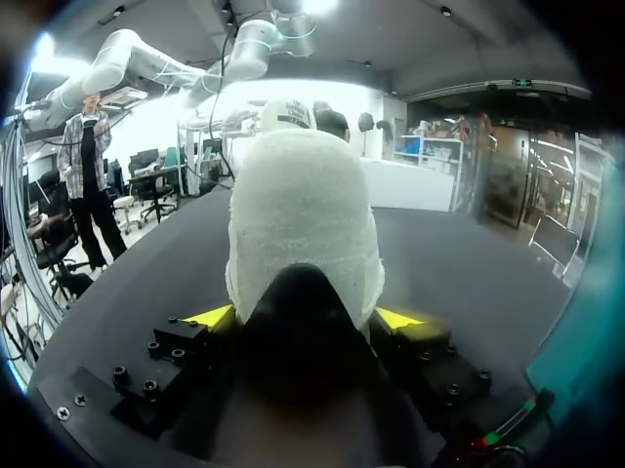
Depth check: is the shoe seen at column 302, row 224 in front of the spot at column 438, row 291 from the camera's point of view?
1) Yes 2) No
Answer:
1)
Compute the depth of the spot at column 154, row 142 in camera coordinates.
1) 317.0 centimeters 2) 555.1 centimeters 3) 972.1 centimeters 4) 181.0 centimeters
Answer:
1)
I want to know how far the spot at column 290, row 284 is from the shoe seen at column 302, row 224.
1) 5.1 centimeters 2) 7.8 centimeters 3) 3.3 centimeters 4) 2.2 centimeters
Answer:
4)
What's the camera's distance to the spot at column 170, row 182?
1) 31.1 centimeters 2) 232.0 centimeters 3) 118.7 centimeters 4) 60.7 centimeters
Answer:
2)
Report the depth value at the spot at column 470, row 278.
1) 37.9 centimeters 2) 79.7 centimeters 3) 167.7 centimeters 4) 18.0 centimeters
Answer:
4)
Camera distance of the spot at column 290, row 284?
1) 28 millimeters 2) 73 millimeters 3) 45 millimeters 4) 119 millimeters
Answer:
2)
